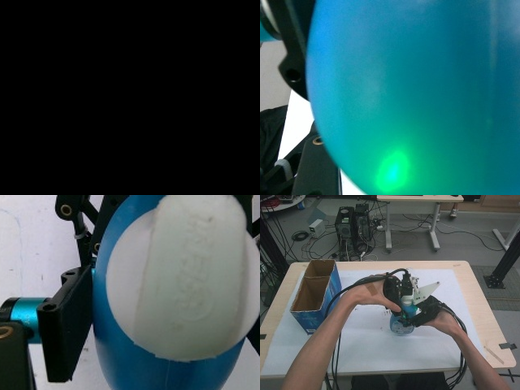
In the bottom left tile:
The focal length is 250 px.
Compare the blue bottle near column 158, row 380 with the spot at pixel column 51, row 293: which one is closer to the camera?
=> the blue bottle near column 158, row 380
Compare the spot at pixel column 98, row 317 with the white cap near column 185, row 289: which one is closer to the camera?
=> the white cap near column 185, row 289
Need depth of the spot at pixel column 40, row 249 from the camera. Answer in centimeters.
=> about 29.0 centimeters
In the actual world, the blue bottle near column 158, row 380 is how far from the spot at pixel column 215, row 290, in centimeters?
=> about 4.2 centimeters
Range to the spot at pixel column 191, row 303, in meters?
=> about 0.061 meters
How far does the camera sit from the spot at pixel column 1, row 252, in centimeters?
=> about 29.5 centimeters
